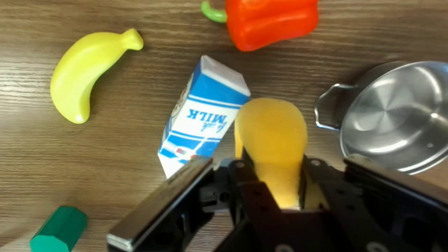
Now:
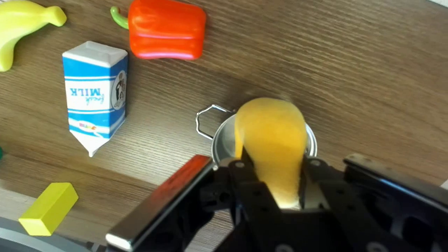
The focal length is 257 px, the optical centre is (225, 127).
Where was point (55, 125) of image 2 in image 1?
[140, 170]
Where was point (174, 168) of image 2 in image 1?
hidden
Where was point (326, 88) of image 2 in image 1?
out of view
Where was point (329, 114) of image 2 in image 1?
out of view
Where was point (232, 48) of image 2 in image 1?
[337, 13]
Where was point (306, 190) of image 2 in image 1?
on the gripper
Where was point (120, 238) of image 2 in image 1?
on the gripper
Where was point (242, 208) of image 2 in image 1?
on the gripper
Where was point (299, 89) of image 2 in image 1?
[426, 38]
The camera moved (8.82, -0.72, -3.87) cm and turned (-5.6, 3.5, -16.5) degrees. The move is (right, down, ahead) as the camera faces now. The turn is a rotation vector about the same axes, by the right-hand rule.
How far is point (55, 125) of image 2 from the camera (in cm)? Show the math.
In image 1: (140, 170)
Lens distortion: small
With the camera's turn undone = (140, 170) rotated by (5.6, -3.5, 16.5) degrees = (118, 117)
Shift in x = 118 - 55 = 63 px
Pixels from centre = 118 - 225 = -107 px
Depth = (focal length * move right - pixels from centre * move ahead) / shift = (257 * 8.82 - (-107) * (-3.87)) / 63 = (2266.74 - 414.09) / 63 = 1852.65 / 63 = 29.4 cm
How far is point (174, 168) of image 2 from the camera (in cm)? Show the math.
In image 1: hidden, so can't triangulate
Estimated depth: about 30.8 cm
